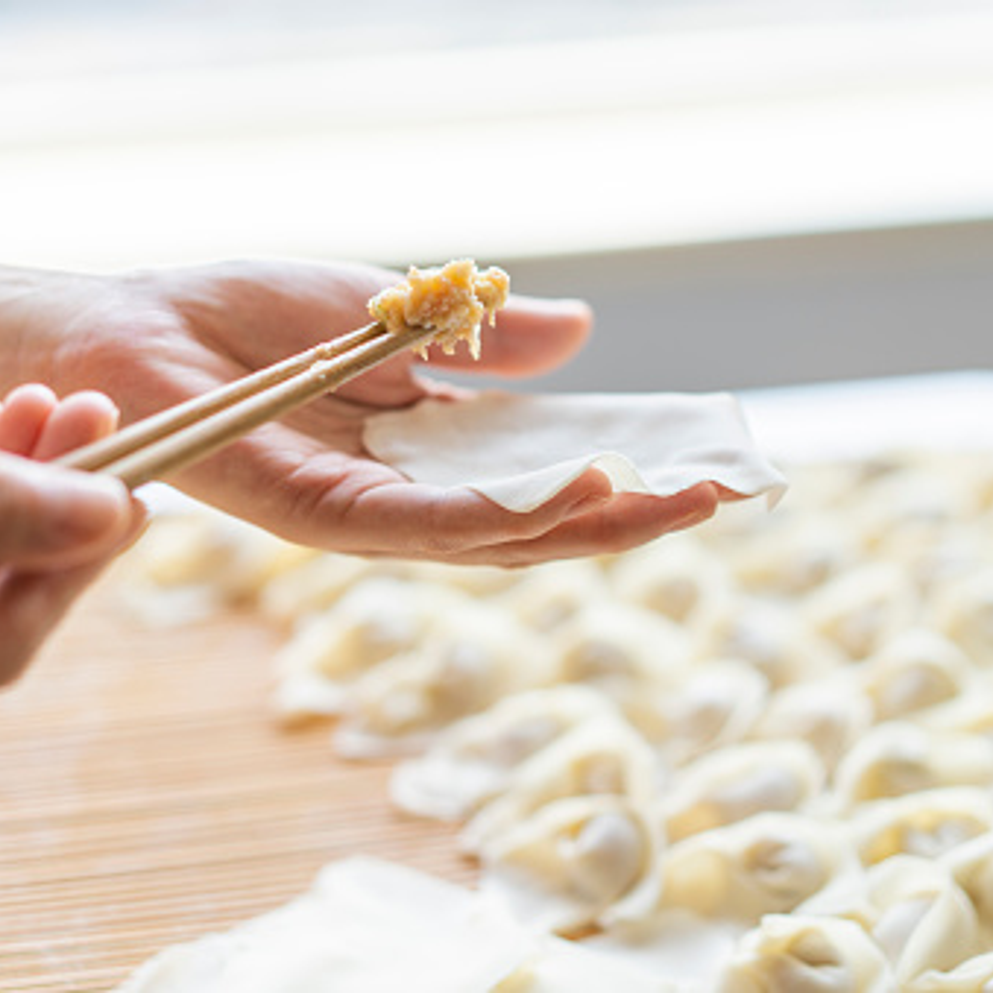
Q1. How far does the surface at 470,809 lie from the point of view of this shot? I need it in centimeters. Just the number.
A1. 63.9

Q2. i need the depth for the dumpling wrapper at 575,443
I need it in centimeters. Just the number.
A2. 60.1

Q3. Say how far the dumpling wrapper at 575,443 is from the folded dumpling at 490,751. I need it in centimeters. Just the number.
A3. 9.3

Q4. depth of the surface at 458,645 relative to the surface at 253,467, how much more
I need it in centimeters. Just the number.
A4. 12.1

